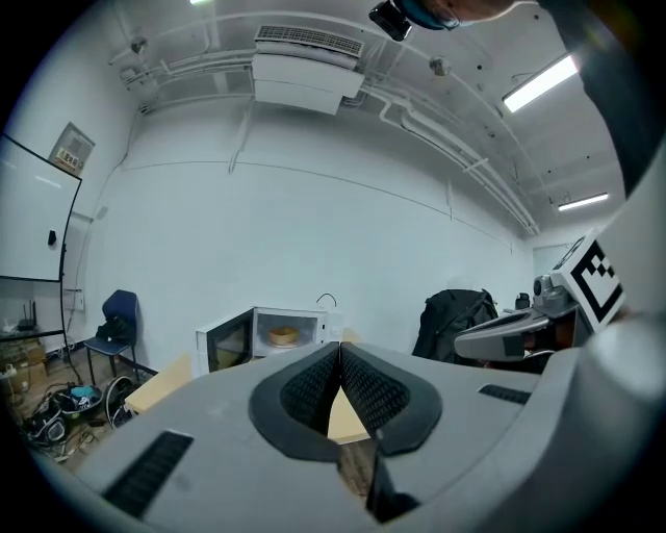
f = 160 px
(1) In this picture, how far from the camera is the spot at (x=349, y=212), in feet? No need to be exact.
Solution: About 5 feet
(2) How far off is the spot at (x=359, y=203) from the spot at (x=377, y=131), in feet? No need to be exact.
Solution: About 4 feet
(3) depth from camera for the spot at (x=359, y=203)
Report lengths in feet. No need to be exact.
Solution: About 5 feet
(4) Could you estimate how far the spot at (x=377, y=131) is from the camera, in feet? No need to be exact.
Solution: About 5 feet
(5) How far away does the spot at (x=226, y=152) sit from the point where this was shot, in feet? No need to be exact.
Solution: About 4 feet
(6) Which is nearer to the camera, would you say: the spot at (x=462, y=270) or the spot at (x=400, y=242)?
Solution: The spot at (x=400, y=242)
